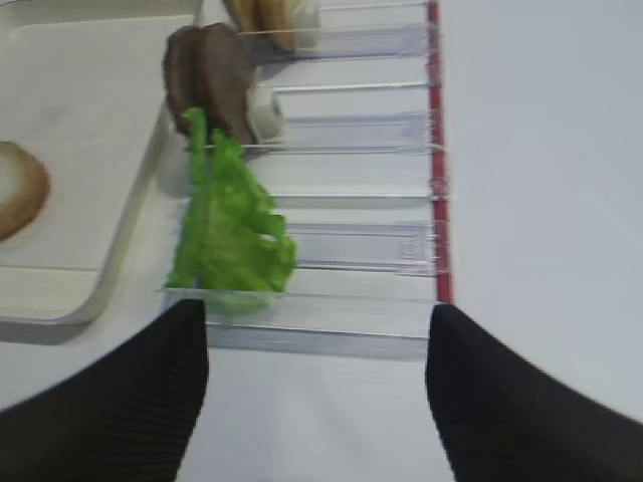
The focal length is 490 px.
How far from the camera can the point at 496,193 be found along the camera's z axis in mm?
345

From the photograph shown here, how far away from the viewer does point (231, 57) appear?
34.8cm

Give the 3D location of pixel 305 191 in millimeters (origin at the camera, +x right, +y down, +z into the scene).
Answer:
(-14, -26, 371)

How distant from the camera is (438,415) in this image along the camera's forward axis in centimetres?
11.3

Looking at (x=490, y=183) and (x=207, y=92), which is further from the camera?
(x=490, y=183)

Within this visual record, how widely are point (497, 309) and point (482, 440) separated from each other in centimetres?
22.6

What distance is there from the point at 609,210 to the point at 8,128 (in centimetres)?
50.1

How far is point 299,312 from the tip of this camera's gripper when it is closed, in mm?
199

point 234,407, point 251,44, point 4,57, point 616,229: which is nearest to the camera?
point 234,407

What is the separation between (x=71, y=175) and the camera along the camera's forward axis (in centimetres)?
41.0

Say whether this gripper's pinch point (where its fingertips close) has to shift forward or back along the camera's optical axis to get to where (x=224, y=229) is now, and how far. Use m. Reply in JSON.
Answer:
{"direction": "forward", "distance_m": 0.165}

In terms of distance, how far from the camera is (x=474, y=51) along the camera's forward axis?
1.393ft

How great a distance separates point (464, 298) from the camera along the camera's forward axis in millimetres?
307

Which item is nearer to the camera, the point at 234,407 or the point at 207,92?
the point at 234,407

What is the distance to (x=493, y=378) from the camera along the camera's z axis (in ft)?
0.276

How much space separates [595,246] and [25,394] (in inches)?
14.84

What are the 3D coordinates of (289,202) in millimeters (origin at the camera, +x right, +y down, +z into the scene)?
(-26, -18, 367)

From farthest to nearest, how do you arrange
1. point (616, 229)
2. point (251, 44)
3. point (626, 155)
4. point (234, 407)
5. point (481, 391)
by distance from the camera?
point (251, 44)
point (626, 155)
point (616, 229)
point (234, 407)
point (481, 391)

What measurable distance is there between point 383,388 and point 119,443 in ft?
0.763

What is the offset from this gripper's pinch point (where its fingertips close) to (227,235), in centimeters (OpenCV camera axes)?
(-5.7, -2.0, 16.6)

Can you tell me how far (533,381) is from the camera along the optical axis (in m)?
0.083

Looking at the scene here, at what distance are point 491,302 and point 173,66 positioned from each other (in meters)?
0.252

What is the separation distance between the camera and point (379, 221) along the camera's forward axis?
0.346m

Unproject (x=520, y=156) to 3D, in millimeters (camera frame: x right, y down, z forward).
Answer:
(143, -51, 358)

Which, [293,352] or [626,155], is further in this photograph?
[626,155]

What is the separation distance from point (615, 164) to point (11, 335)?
1.428ft

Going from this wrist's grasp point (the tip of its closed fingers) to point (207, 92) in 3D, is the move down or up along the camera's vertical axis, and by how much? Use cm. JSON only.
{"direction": "up", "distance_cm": 11.2}
